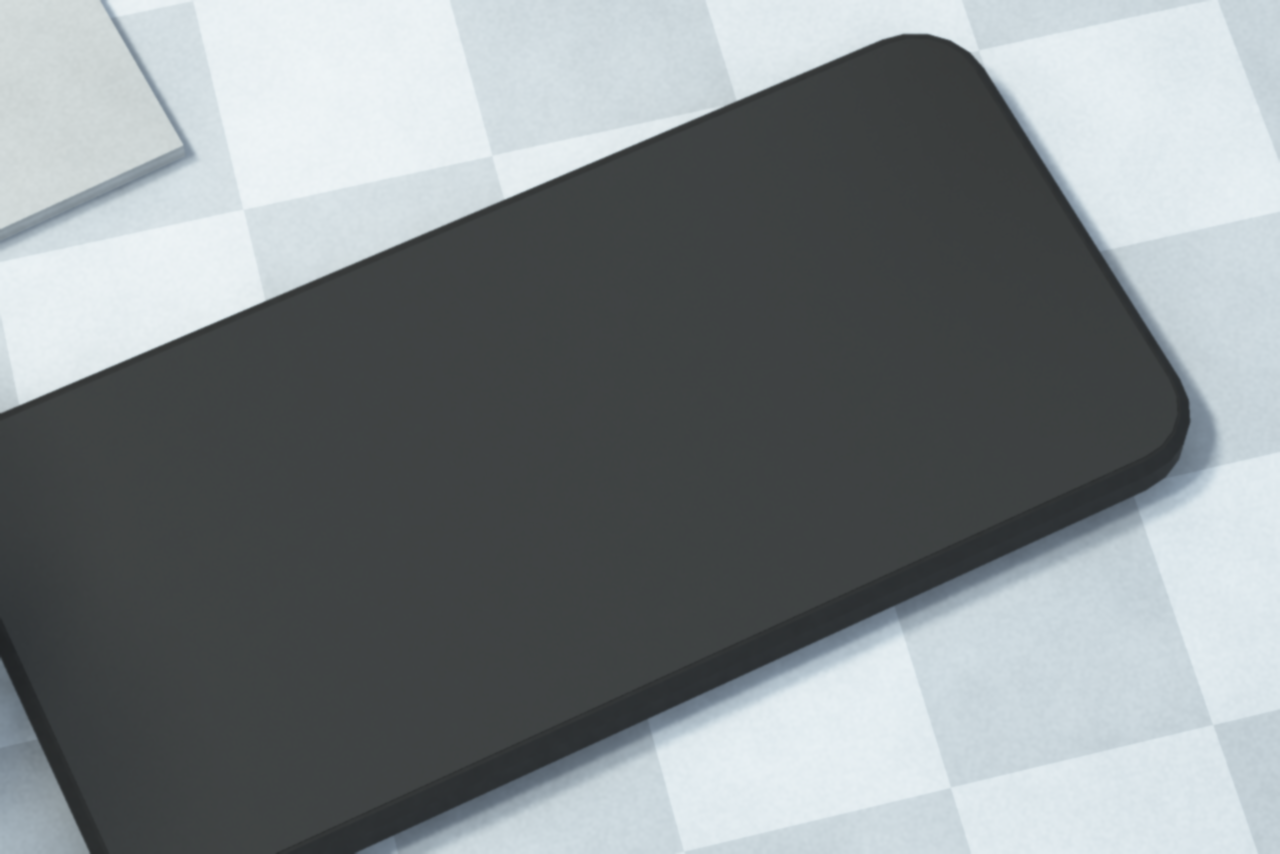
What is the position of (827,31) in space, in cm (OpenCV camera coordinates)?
(2.7, -5.7, 55.2)

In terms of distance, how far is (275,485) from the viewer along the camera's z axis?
509 mm

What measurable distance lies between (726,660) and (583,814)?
27mm

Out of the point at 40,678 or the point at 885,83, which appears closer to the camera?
the point at 40,678

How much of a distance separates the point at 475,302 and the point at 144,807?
8.4 cm

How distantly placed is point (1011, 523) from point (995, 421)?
15mm

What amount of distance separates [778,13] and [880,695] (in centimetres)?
10.7

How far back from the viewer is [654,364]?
0.518 m

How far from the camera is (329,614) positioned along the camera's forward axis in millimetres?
501

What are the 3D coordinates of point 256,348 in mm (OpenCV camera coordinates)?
(-52, -11, 519)

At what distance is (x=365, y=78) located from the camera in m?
0.548

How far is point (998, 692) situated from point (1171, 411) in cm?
4.5

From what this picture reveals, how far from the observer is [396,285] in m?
0.523

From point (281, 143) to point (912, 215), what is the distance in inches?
3.56

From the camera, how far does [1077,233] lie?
527 mm

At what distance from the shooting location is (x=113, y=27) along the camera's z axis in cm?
54.8

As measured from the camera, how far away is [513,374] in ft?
1.696

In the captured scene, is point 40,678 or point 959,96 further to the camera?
point 959,96

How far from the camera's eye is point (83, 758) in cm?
49.2

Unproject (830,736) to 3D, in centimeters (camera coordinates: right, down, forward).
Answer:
(2.5, 4.1, 50.2)
